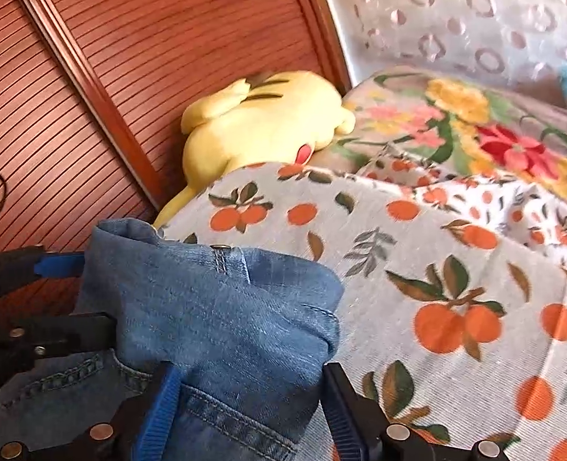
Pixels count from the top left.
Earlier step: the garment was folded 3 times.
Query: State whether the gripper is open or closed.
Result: Partly open, around fabric
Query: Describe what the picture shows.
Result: A black gripper is at a piece of blue denim clothing over a bed with fruit-patterned fabric, with a yellow plush toy and ribbed brown wood behind it.
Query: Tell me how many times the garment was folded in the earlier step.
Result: The garment was folded 3 times.
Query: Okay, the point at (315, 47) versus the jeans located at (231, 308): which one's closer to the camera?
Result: the jeans located at (231, 308)
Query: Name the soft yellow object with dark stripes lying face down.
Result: A plush toy
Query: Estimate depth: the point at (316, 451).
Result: 145 mm
